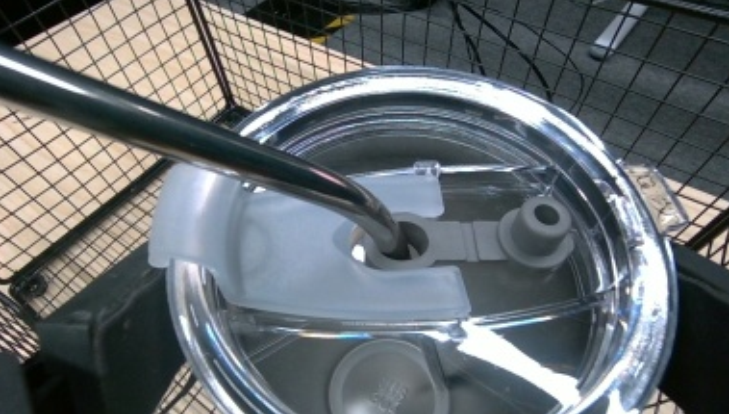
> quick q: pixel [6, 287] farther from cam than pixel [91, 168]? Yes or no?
no
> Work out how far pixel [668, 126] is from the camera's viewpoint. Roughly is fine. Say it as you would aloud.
one hundred twenty centimetres
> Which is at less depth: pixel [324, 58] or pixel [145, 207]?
pixel [145, 207]
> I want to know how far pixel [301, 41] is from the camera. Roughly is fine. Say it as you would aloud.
forty-one centimetres
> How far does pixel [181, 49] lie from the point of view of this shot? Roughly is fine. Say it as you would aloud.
forty-one centimetres
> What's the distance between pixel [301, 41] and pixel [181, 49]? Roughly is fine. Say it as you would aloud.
twelve centimetres
